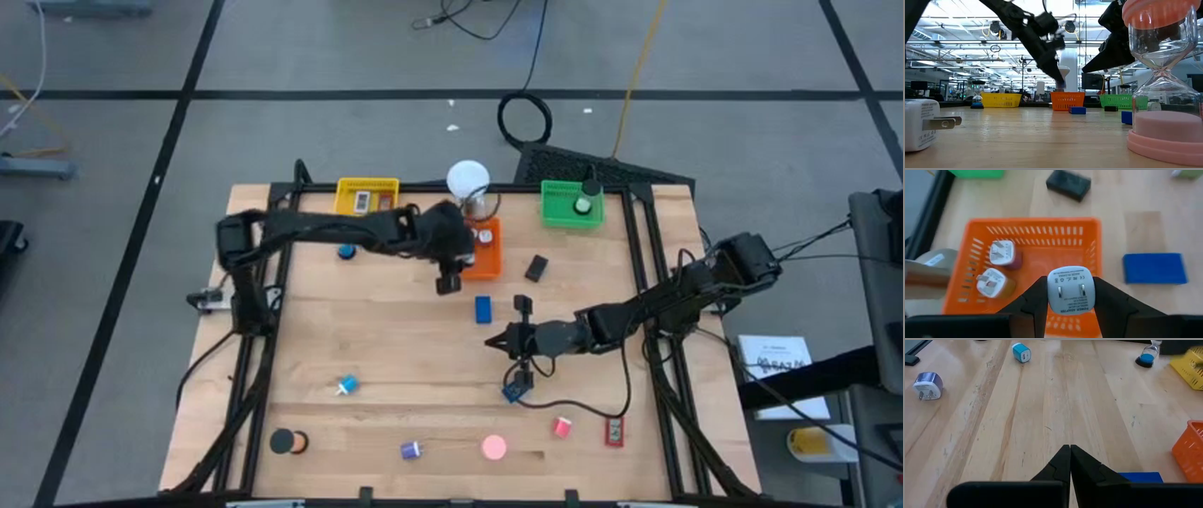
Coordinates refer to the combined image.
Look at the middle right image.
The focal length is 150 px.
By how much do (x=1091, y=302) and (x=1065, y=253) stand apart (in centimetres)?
10.9

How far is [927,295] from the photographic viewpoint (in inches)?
6.37

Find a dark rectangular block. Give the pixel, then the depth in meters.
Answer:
(1068, 185), 0.208 meters

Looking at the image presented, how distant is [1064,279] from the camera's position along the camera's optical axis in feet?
0.314

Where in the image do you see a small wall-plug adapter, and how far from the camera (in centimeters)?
[1071,290], 9.3 centimeters

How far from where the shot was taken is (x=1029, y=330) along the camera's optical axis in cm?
5.6

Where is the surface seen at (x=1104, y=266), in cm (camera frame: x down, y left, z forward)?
(1.3, -6.0, 18.5)

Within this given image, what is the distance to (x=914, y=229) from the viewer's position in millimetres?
229

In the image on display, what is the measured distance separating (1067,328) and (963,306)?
0.109 m

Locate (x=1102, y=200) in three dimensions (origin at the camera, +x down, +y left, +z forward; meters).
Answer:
(-0.077, -0.067, 0.213)

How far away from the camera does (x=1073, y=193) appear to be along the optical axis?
206 millimetres

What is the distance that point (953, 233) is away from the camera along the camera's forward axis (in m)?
0.235

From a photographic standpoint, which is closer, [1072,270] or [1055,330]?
[1072,270]

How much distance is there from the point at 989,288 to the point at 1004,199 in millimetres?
149

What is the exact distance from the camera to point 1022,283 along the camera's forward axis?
0.629 ft

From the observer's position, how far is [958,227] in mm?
237

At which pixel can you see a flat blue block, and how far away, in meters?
[1155, 268], 0.160 meters

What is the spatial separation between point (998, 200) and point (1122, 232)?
7.60 inches

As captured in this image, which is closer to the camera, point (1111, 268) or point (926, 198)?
point (1111, 268)
